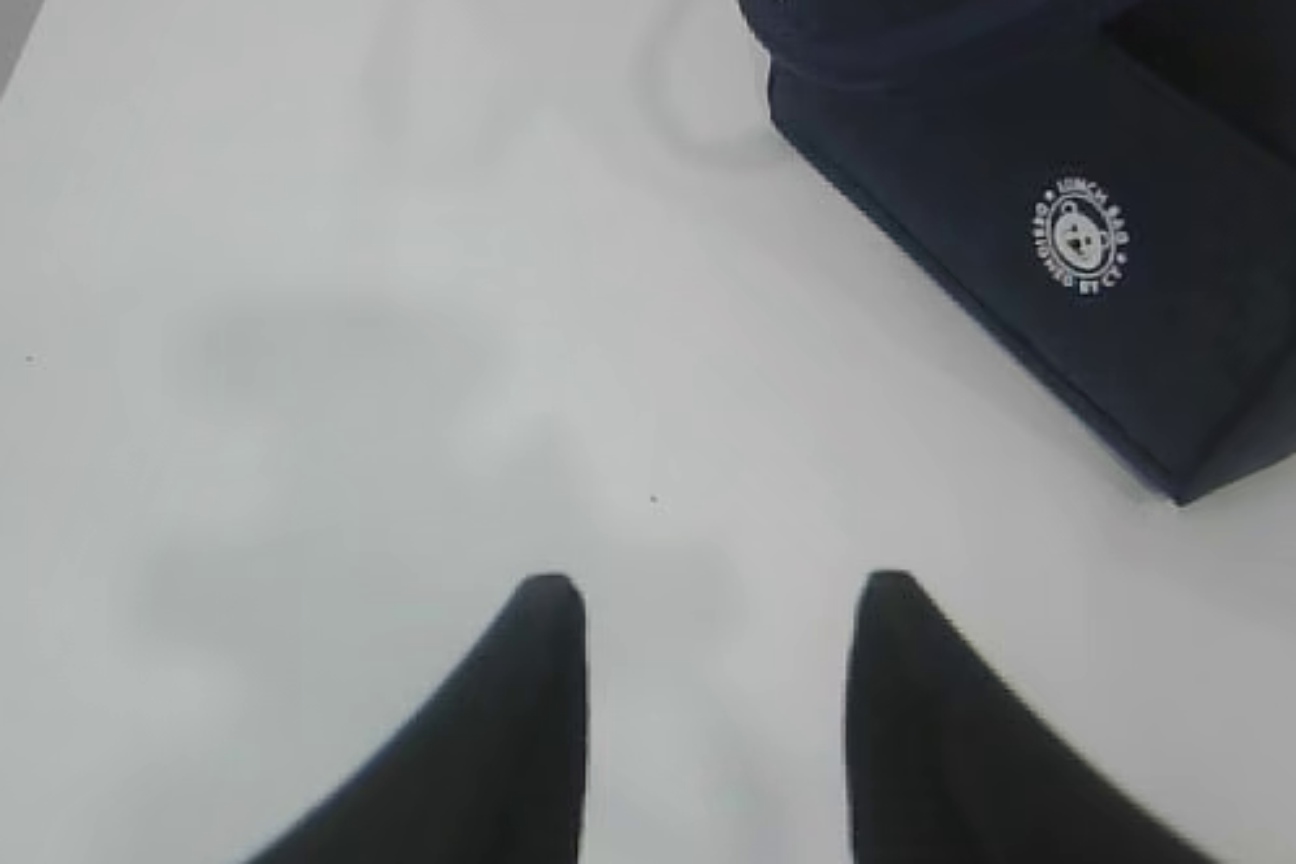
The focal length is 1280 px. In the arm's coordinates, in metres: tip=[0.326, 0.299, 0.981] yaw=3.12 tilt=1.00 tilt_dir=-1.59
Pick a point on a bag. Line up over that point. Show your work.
Bag: pixel (1146, 29)
Spot straight below the gripper: below the picture
Offset right in the picture ~ 0.108 m
Offset up in the picture ~ 0.206 m
Picture right, in the arm's axes = (cos(yaw), sin(yaw)) = (cos(3.12), sin(3.12)) = (-1.000, 0.022)
Picture up, in the arm's axes = (-sin(yaw), cos(yaw)) = (-0.022, -1.000)
Move = offset right * picture right + offset up * picture up = 0.108 * (-1.000, 0.022) + 0.206 * (-0.022, -1.000) = (-0.113, -0.204) m
Goal = tip + move = (0.326, 0.299) + (-0.113, -0.204) = (0.213, 0.095) m
Distance to move = sqrt((-0.113)**2 + (-0.204)**2) = 0.233 m
Lined up before the move (within 0.02 m)? 0.233 >= 0.02, so no
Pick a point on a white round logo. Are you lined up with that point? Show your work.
White round logo: pixel (1083, 238)
Spot straight below the gripper: below the picture
Offset right in the picture ~ 0.109 m
Offset up in the picture ~ 0.198 m
Picture right, in the arm's axes = (cos(yaw), sin(yaw)) = (cos(3.12), sin(3.12)) = (-1.000, 0.022)
Picture up, in the arm's axes = (-sin(yaw), cos(yaw)) = (-0.022, -1.000)
Move = offset right * picture right + offset up * picture up = 0.109 * (-1.000, 0.022) + 0.198 * (-0.022, -1.000) = (-0.113, -0.196) m
Goal = tip + move = (0.326, 0.299) + (-0.113, -0.196) = (0.213, 0.103) m
Distance to move = sqrt((-0.113)**2 + (-0.196)**2) = 0.226 m
Lined up (within 0.02 m)? 0.226 >= 0.02, so no
